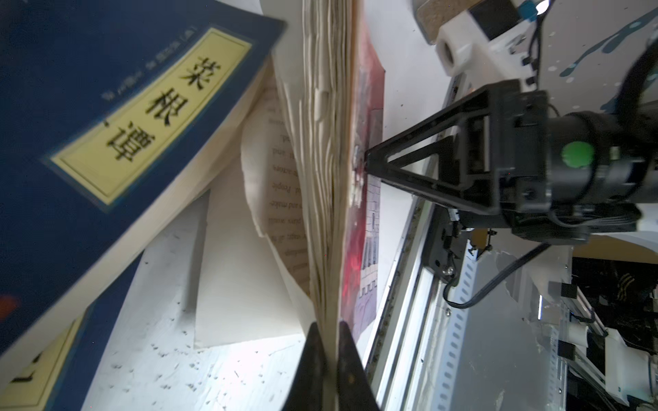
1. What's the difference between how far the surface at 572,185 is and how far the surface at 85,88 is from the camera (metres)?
0.047 m
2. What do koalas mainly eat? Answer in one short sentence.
Koalas mainly eat eucalyptus leaves.
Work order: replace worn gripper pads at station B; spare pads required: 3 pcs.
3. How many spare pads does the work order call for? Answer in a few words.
3 pcs
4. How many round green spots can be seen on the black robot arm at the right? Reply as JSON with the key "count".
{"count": 1}
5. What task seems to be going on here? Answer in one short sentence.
Robot grippers seem to be handling a book with loose, bent pages.
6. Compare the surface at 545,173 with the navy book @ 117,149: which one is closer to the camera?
the navy book @ 117,149
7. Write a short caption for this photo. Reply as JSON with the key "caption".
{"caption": "Robot grippers handling a book on a white table"}
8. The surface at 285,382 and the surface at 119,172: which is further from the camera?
the surface at 285,382
